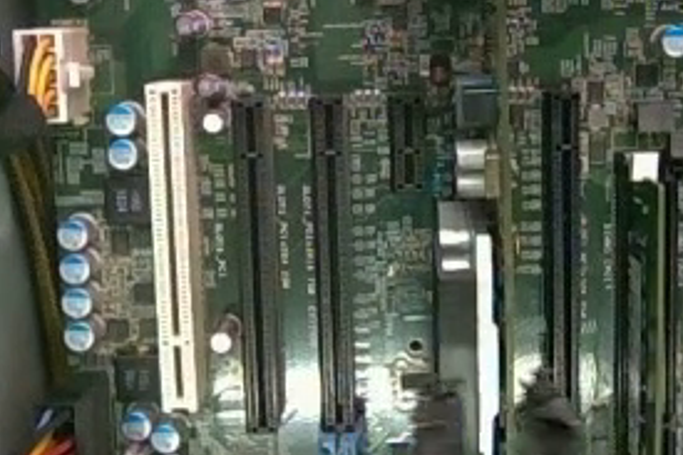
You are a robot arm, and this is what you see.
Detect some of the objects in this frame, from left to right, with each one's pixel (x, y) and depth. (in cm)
white pci slot: [170, 130], 24.9 cm
black ram slot: [262, 326], 26.4 cm
black ram slot: [326, 123], 25.7 cm
black ram slot: [406, 115], 25.8 cm
black ram slot: [562, 259], 26.5 cm

